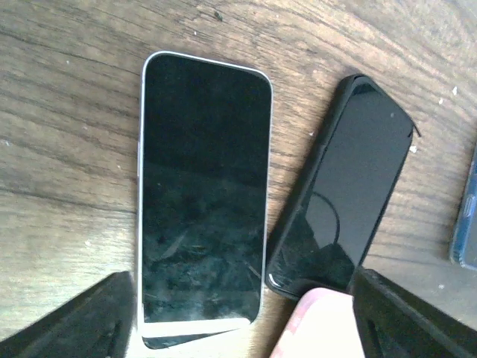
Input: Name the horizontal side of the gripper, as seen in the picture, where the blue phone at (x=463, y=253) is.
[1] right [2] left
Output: [1]
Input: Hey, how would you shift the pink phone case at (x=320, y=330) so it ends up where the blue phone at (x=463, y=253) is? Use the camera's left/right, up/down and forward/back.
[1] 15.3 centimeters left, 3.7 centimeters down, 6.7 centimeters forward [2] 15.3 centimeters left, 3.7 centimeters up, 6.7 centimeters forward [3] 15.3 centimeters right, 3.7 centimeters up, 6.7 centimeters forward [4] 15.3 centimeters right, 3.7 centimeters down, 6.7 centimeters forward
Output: [3]
